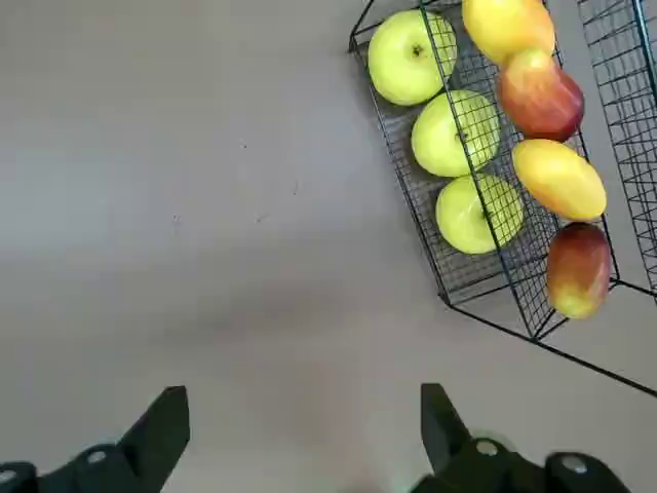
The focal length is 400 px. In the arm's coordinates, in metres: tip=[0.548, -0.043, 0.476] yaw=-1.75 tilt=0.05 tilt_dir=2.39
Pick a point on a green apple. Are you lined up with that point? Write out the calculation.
Green apple: at (438, 151)
Where the gripper would land: (333, 237)
Gap right in the image ≈ 0.136 m
Gap up in the image ≈ 0.121 m
Image right, in the arm's axes = (cos(yaw), sin(yaw)) = (cos(-1.75), sin(-1.75)) = (-0.178, -0.984)
Image up, in the arm's axes = (-sin(yaw), cos(yaw)) = (0.984, -0.178)
Move = gap right * image right + gap up * image up = 0.136 * (-0.178, -0.984) + 0.121 * (0.984, -0.178) = (0.095, -0.155) m
Goal = tip + move = (0.548, -0.043) + (0.095, -0.155) = (0.643, -0.198) m
Distance to move = sqrt(0.095^2 + (-0.155)^2) = 0.182 m
Lined up (within 0.02 m)? 0.182 >= 0.02, so no
